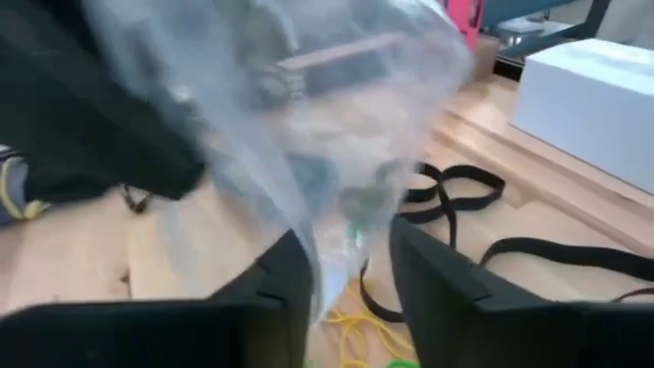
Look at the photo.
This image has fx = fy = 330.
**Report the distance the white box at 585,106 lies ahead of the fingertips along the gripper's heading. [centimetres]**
22.0 cm

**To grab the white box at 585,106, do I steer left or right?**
right

